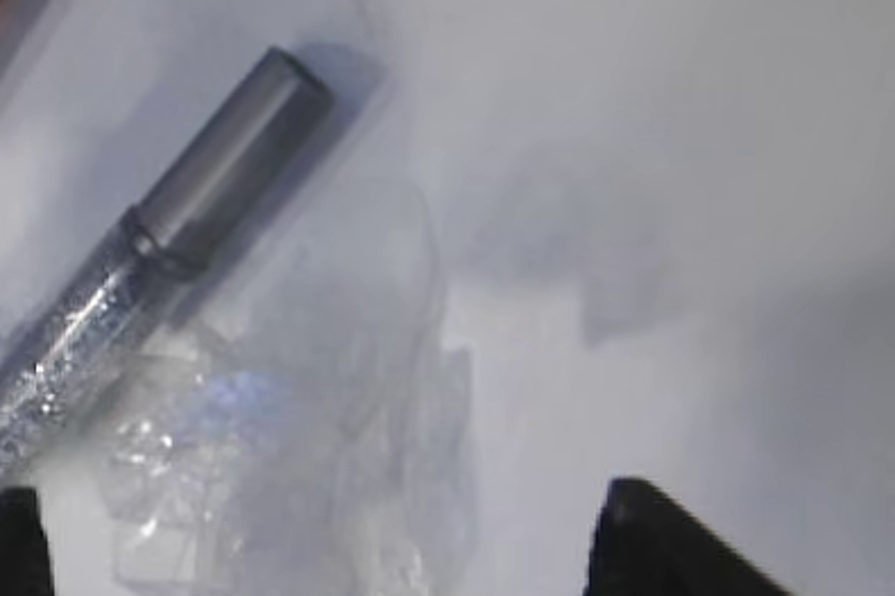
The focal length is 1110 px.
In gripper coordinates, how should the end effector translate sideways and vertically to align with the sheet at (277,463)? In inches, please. Left by 0.2 in and down by 0.9 in.
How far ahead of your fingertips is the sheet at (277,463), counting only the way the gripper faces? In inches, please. 1.8 in.
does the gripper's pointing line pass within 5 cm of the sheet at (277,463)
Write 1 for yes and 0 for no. 1
